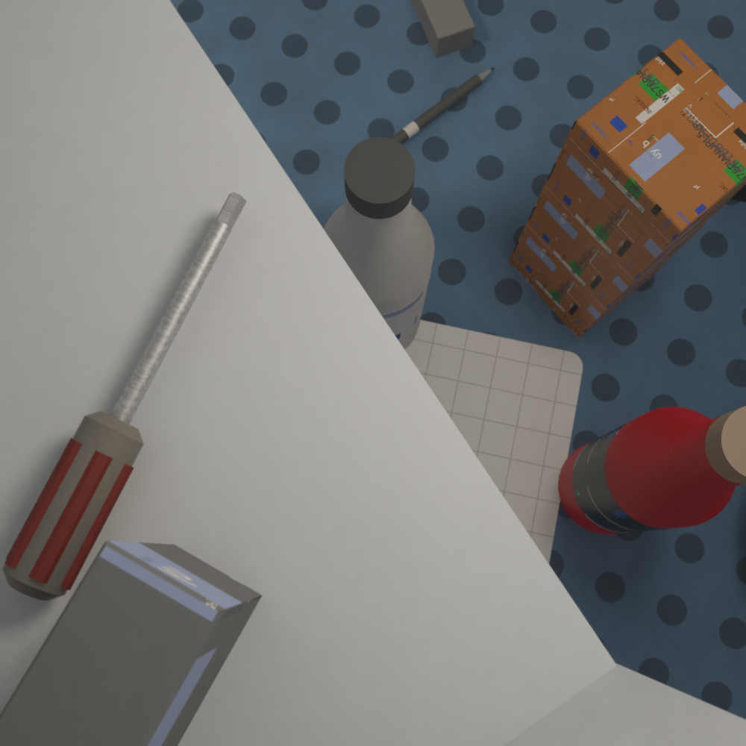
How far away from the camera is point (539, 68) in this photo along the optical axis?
24.80 inches

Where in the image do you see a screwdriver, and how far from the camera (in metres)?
[102, 453], 0.233 metres

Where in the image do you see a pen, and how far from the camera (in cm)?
[441, 107], 61.5 cm

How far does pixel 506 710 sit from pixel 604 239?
289mm

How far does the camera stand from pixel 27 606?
243mm

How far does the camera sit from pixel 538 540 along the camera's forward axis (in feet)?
1.839

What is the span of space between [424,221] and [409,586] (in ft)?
0.806

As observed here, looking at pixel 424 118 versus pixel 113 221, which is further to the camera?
pixel 424 118

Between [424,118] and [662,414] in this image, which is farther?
[424,118]

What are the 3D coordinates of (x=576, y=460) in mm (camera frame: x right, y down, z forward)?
(124, 53, 530)

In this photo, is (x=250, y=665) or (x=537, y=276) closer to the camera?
(x=250, y=665)

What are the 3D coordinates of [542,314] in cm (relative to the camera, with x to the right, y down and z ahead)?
(11.6, -4.0, 59.2)

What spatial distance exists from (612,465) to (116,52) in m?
0.300

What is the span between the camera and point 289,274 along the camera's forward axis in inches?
10.35

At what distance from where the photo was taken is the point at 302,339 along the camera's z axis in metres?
0.259

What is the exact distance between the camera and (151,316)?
10.24 inches

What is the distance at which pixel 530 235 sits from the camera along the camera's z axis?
536mm

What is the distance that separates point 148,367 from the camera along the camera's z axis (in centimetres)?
24.4

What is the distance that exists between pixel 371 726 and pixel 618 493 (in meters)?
0.241
